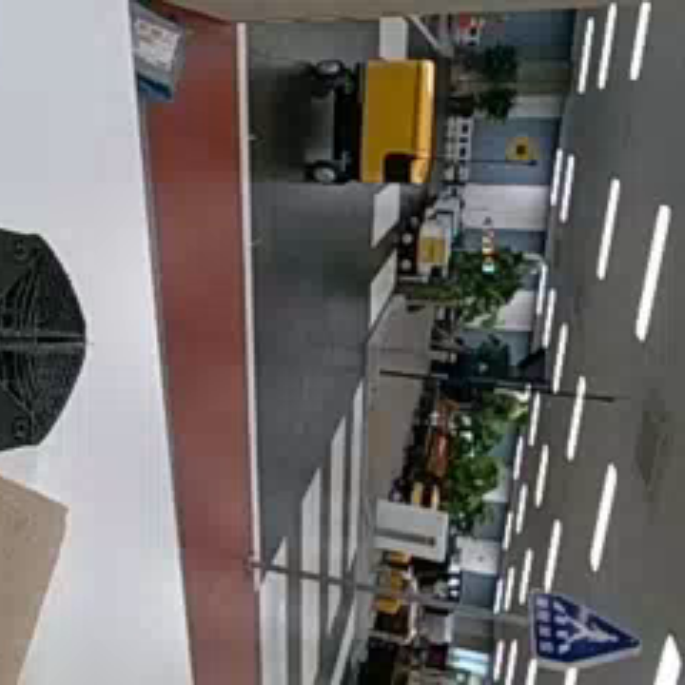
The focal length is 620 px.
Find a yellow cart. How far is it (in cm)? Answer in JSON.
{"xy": [398, 121], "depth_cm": 376.5}
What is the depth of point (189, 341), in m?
2.631
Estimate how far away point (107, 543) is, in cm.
55.3
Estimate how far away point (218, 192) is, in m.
2.762
